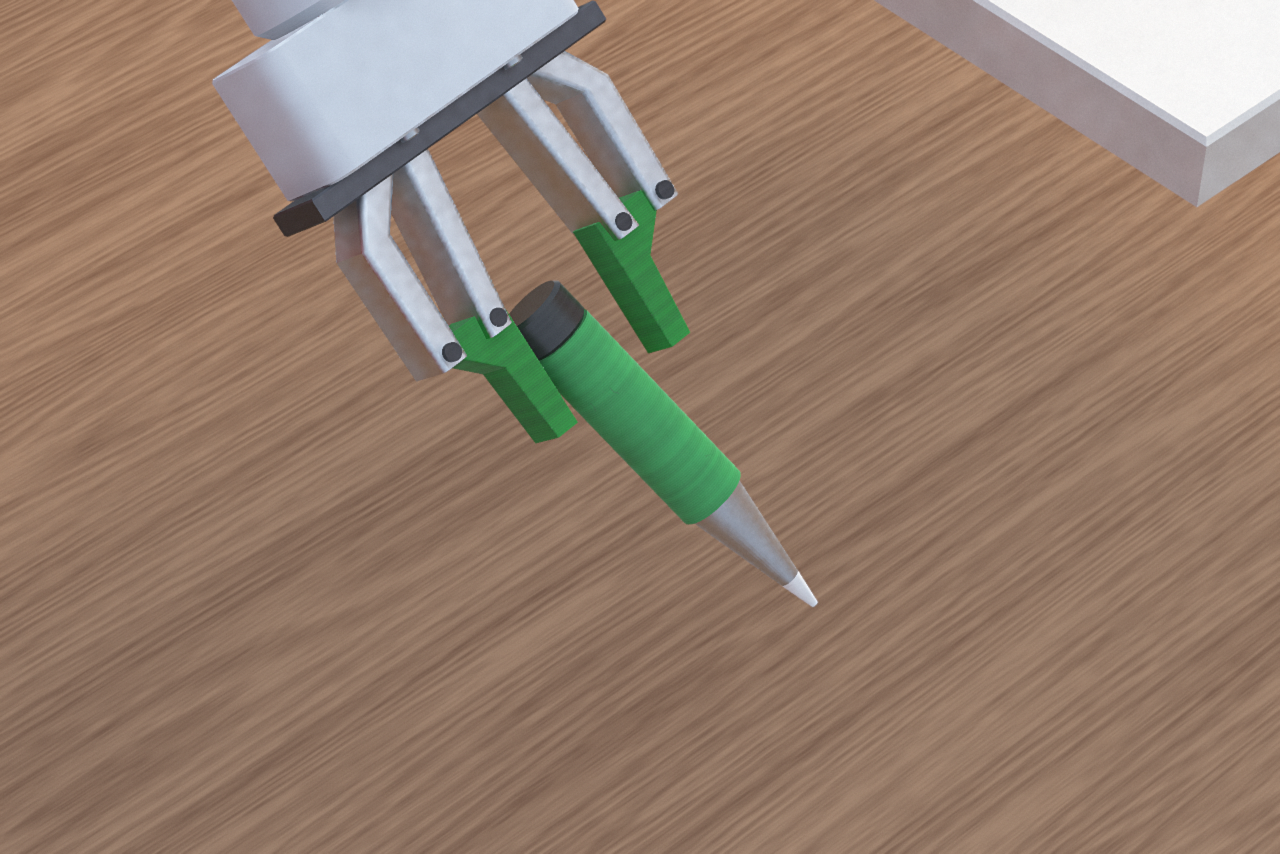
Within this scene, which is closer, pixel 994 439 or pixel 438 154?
pixel 994 439

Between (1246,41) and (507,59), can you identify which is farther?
(1246,41)

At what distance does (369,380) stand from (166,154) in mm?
270

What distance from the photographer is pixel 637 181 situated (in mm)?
799

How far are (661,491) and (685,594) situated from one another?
120.8 centimetres

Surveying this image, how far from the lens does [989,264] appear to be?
2.215 metres

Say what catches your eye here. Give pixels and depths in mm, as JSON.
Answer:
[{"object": "marker", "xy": [649, 429], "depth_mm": 789}]

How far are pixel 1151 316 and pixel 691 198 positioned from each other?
320mm

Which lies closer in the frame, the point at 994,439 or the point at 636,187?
the point at 636,187

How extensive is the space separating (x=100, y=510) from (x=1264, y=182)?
818mm

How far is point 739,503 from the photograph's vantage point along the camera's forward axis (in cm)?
80.1

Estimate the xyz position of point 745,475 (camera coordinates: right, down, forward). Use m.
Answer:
(0.065, 0.030, 2.074)

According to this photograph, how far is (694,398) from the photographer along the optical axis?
6.965 ft

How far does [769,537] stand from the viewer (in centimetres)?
80.7

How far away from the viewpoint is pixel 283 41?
0.743 meters

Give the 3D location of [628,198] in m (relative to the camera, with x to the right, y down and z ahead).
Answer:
(-0.003, -0.055, 0.799)

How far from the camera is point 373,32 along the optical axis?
75.5 cm

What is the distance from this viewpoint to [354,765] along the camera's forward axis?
190.8 centimetres
